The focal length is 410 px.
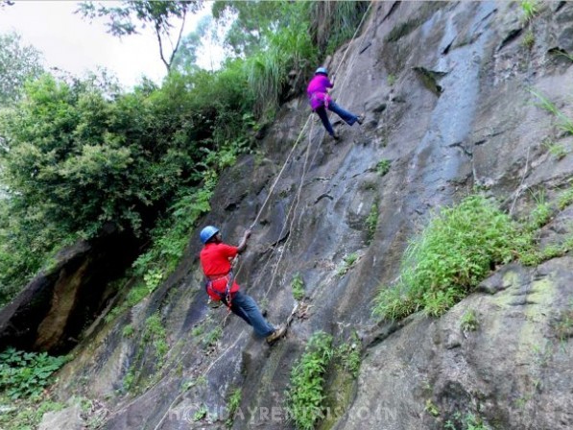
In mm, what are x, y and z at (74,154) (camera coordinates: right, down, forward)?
(-4774, -1372, 9055)

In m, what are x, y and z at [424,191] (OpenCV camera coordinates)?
(1.62, -0.28, 4.78)

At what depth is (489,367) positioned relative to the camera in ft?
9.06

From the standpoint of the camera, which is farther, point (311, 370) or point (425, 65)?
point (425, 65)

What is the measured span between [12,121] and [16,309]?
430 centimetres

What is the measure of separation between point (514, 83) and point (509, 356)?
3.45m

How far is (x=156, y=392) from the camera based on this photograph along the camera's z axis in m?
6.33

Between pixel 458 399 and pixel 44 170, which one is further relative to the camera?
pixel 44 170

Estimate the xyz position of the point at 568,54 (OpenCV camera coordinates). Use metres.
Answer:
(3.05, -1.74, 4.43)

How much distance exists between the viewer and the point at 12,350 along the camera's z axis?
879 cm

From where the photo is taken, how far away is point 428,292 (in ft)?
11.5

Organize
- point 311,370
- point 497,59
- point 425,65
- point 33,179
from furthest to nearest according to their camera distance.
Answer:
point 33,179, point 425,65, point 497,59, point 311,370

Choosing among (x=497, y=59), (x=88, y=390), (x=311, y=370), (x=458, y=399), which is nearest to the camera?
(x=458, y=399)

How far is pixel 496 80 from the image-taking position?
198 inches

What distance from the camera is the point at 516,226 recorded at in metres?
3.47

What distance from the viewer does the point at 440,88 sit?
572 centimetres

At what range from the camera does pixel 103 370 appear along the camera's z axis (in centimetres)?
772

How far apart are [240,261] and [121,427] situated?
3.15 metres

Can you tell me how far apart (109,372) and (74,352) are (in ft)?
6.40

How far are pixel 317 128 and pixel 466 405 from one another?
6.06 m

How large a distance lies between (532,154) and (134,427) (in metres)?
6.32

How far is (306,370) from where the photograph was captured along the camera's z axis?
417 centimetres

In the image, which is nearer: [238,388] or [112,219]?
[238,388]
